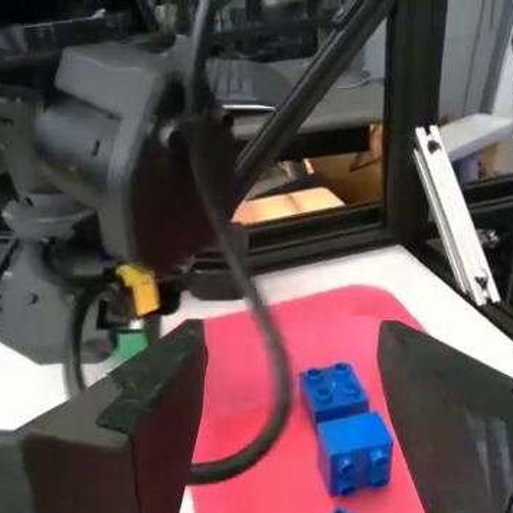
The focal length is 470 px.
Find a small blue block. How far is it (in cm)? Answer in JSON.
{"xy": [353, 438], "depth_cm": 22.3}
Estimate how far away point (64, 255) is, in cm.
22.2
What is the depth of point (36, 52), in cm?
16.2
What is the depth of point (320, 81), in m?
0.36
